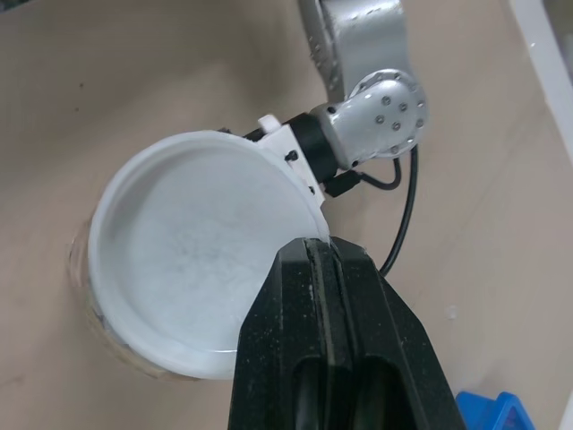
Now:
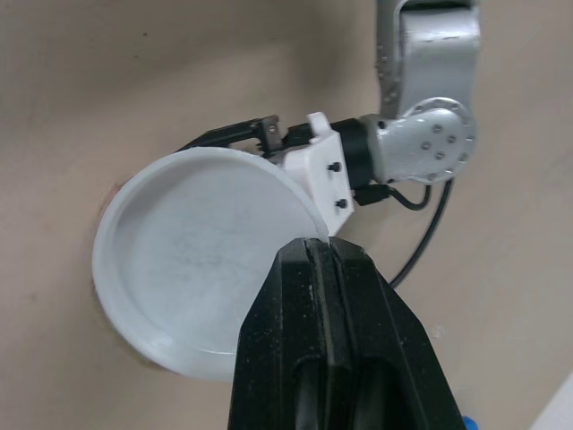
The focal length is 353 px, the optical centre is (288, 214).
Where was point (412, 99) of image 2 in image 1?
[354, 79]
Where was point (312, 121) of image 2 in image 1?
[262, 124]
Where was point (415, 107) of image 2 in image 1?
[360, 85]
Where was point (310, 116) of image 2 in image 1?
[260, 121]
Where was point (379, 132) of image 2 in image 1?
[330, 117]
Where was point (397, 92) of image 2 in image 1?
[338, 76]
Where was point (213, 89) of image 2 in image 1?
[160, 122]
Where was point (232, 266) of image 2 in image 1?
[193, 275]
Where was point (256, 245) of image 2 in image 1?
[212, 247]
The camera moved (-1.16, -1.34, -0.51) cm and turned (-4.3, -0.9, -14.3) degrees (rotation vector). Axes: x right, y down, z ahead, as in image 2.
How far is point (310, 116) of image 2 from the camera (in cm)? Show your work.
Same point in image 1: (260, 121)
Lens distortion: small
With the camera's turn undone = (260, 121) rotated by (4.3, 0.9, 14.3) degrees = (293, 89)
Shift in y = 89 - 116 = -27 px
Pixels from centre = 89 - 214 = -125 px
Depth = (focal length * move down - pixels from centre * move ahead) / shift = (353 * (-1.34) - (-125) * (-0.51)) / (-27) = (-473.02 - 63.75) / (-27) = -536.77 / (-27) = 19.9 cm
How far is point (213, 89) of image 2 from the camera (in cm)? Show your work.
Same point in image 1: (160, 122)
Lens distortion: small
With the camera's turn undone = (160, 122) rotated by (4.3, 0.9, 14.3) degrees = (193, 65)
Shift in y = 65 - 89 = -24 px
Pixels from centre = 65 - 214 = -149 px
Depth = (focal length * move down - pixels from centre * move ahead) / shift = (353 * (-1.34) - (-149) * (-0.51)) / (-24) = (-473.02 - 75.99) / (-24) = -549.01 / (-24) = 22.9 cm
